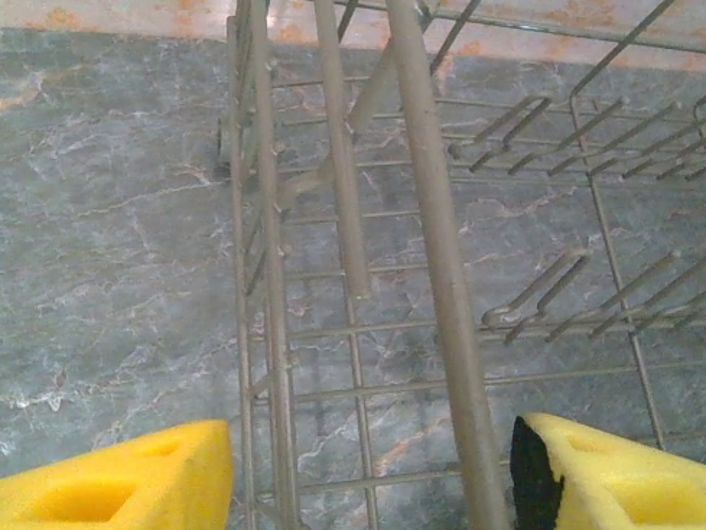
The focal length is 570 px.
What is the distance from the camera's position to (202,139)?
1.103 ft

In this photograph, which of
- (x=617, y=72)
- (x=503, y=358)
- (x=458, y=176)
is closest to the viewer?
(x=503, y=358)

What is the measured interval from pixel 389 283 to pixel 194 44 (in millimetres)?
196

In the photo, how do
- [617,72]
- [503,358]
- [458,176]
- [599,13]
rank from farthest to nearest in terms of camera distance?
[617,72], [599,13], [458,176], [503,358]

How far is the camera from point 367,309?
0.329 meters

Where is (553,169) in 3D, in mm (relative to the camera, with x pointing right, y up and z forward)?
(143, 68, 398)

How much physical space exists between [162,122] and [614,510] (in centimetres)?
32.5

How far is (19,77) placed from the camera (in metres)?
0.319

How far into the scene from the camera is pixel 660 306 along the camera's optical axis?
1.264 ft

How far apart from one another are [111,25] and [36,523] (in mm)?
353

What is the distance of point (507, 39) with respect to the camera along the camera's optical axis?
42.2cm

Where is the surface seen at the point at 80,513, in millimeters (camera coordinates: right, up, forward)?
(-35, -32, 76)

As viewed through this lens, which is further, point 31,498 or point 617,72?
point 617,72

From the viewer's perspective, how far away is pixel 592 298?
0.374m

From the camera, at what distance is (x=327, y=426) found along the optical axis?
0.301m

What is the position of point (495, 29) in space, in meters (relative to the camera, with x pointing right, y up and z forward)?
(0.106, 0.175, 0.410)

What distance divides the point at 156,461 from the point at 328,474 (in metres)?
0.231

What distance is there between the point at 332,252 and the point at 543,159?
178 mm

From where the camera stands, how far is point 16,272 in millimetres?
285

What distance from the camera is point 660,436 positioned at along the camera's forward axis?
0.350 meters

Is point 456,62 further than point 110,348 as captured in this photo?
Yes

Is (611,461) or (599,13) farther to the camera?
(599,13)

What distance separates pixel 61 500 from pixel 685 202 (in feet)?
1.528
